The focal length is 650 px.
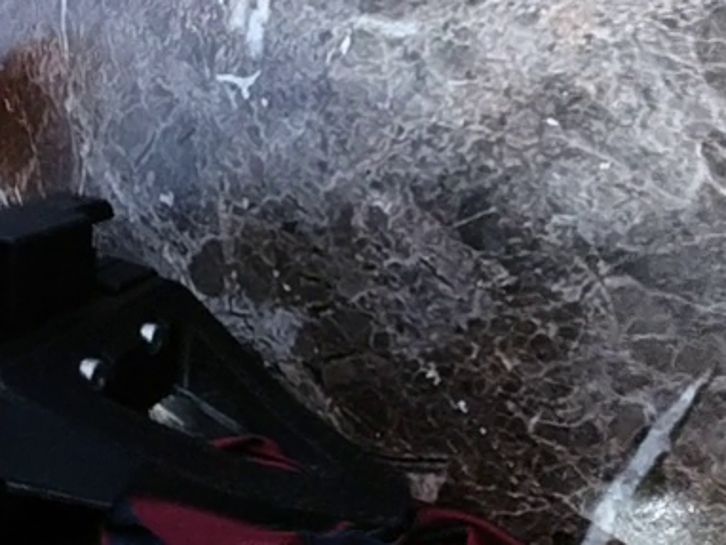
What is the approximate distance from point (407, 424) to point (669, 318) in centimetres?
5.8

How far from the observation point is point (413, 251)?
0.12m

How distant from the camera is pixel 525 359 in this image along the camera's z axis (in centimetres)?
11.0

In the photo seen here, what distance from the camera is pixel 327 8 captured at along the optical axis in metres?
0.14

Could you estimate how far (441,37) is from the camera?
0.383 feet

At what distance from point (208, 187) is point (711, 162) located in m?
0.12

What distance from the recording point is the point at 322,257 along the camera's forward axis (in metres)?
0.14

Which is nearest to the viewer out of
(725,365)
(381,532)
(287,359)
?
(725,365)

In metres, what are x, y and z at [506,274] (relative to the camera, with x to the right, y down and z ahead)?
(0.025, 0.000, 0.112)

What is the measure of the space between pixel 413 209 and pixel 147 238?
0.337 feet

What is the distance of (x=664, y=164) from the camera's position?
3.60 inches

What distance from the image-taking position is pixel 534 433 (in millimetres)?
109

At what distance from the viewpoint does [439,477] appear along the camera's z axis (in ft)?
0.40

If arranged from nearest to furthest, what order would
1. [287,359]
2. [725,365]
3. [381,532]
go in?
[725,365], [381,532], [287,359]

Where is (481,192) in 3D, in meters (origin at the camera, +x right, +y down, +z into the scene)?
(0.021, -0.014, 0.114)

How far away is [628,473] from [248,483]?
0.06 meters

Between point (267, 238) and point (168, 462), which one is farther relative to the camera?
point (267, 238)

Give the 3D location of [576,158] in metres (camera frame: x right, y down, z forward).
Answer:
(0.035, -0.019, 0.102)

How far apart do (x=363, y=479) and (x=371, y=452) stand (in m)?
0.02

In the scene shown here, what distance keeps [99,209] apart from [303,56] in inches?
2.32

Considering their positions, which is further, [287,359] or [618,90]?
[287,359]

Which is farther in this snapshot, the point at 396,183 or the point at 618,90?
the point at 396,183

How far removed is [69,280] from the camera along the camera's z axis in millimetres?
130
